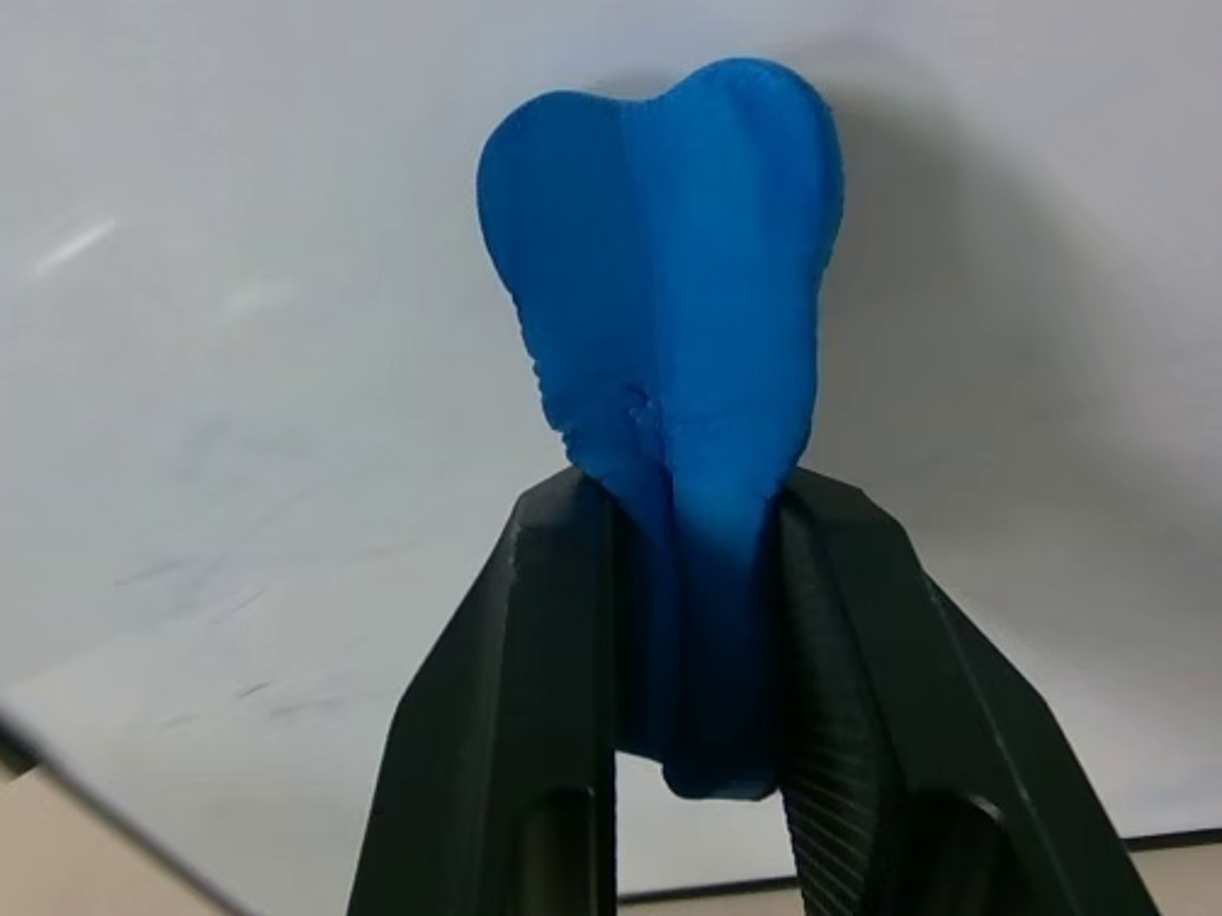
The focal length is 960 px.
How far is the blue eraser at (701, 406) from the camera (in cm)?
8.4
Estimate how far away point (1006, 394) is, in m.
0.109
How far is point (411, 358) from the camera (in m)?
0.116
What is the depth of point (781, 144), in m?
0.081
